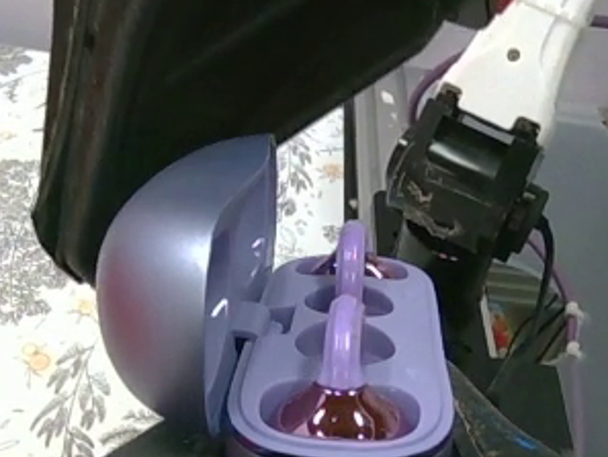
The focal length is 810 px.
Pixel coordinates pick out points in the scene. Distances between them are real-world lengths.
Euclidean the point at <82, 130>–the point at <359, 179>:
19.9 inches
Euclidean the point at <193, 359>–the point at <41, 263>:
17.9 inches
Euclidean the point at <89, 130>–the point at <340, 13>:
1.9 inches
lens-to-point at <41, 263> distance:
20.2 inches
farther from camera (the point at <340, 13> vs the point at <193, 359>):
the point at <340, 13>
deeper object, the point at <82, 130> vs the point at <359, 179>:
the point at <359, 179>
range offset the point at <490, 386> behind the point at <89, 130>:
14.2 inches
